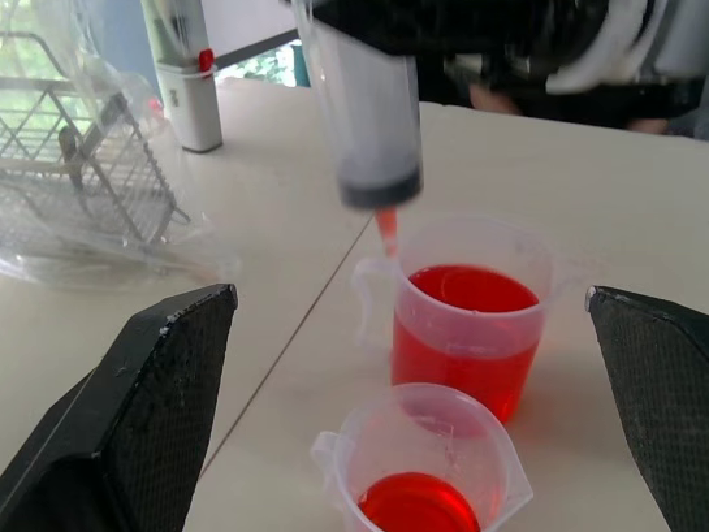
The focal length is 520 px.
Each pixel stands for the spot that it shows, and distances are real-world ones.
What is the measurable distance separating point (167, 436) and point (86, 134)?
0.334 meters

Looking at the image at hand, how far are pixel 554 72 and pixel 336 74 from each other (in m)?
0.083

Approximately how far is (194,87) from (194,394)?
1.901ft

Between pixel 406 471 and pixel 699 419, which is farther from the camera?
pixel 406 471

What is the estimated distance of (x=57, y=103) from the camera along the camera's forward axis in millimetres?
346

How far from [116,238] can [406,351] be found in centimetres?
24.3

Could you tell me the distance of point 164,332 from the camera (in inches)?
2.83

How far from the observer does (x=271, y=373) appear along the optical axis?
35.6 centimetres

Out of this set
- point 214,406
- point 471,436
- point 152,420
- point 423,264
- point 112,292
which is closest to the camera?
point 152,420

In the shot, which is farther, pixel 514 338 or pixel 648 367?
pixel 514 338

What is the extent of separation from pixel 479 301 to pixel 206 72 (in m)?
0.434

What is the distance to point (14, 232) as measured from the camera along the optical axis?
37.6 centimetres

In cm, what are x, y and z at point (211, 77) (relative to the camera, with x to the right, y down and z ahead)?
(-16.7, -22.1, 59.9)

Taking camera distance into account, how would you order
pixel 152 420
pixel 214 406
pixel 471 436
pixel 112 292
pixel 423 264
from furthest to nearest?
1. pixel 112 292
2. pixel 423 264
3. pixel 471 436
4. pixel 214 406
5. pixel 152 420

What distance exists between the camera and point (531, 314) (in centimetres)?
25.9

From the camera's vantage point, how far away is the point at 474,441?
0.785ft

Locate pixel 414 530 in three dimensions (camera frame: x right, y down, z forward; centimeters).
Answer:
(3.0, 13.3, 25.7)

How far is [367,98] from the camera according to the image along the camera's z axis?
0.184 metres

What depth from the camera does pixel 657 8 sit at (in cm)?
19.6

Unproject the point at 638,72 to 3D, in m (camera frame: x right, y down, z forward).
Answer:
(0.122, -0.083, 0.216)

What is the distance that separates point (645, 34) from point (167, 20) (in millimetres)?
508

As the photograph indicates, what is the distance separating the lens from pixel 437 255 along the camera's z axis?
1.088 ft

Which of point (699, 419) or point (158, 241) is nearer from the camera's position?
point (699, 419)
